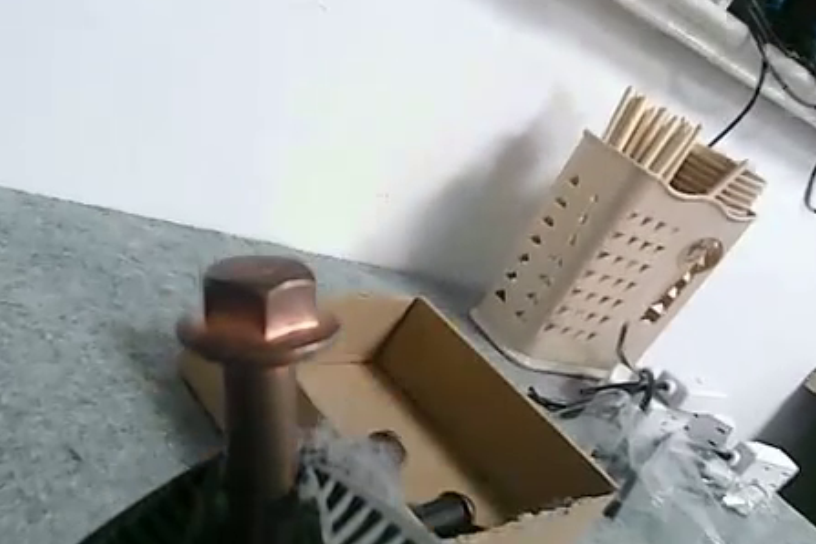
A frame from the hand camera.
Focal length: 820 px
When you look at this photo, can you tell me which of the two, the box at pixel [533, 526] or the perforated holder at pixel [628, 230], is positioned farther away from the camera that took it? The perforated holder.
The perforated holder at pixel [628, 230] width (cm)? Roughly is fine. 21 cm.
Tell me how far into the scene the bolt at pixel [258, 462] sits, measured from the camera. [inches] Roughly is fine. 4 in.
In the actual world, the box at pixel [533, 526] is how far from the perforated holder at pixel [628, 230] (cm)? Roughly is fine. 32 cm.
